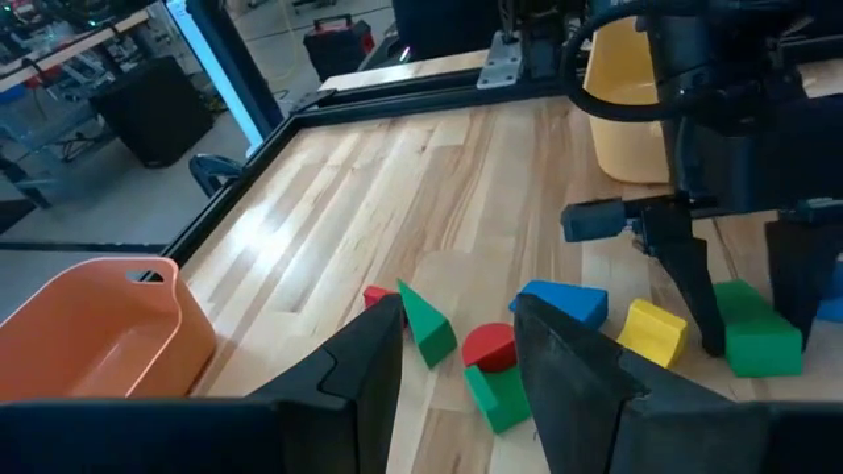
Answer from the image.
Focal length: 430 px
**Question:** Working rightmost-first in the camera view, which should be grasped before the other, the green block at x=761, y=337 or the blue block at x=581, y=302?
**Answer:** The green block

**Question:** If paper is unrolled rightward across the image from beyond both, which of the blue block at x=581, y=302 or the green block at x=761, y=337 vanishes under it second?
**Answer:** The green block

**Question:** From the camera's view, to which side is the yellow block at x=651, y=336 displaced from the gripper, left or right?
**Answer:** Right

